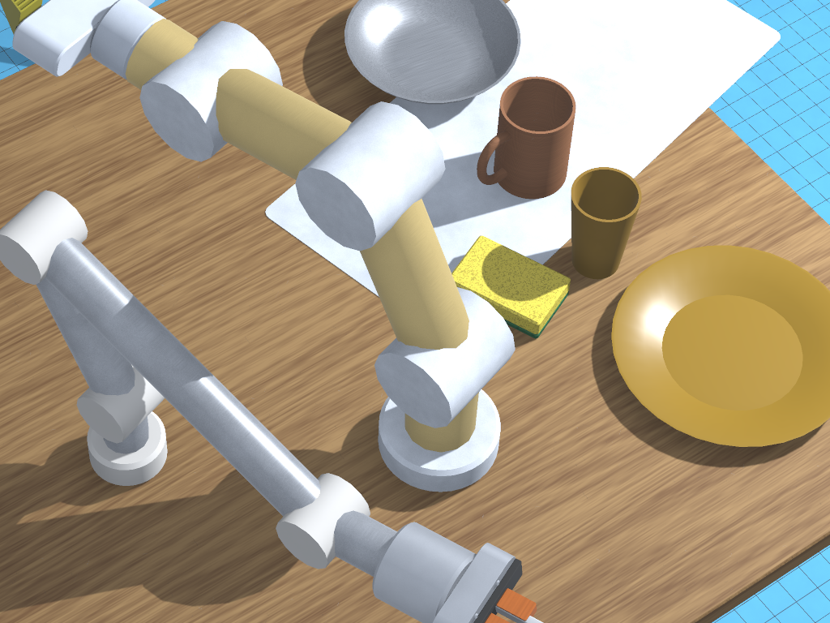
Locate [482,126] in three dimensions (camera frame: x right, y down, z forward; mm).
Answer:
(70, -192, 2377)

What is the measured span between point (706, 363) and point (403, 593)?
48.3cm

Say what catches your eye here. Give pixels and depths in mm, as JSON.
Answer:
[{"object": "sponge", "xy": [512, 285], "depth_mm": 2225}, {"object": "cup", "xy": [602, 220], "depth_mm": 2177}]

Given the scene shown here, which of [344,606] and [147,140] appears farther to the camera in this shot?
[147,140]

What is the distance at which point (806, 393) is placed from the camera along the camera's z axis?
218.3cm

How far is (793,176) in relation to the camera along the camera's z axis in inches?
135.11

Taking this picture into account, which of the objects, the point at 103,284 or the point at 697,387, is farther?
the point at 697,387

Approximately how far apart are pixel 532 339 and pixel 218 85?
16.98 inches

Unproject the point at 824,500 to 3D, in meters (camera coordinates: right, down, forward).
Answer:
(0.380, 0.175, 2.124)

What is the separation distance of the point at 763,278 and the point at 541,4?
0.43 meters

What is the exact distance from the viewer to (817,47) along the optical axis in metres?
3.59

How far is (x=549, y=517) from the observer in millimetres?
2103

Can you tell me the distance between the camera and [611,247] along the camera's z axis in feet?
7.28

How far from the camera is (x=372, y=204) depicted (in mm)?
1865

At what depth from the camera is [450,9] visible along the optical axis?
96.68 inches

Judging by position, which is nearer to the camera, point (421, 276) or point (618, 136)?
point (421, 276)

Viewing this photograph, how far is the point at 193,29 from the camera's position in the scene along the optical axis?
2.44 metres

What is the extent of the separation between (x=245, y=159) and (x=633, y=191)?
1.336 feet
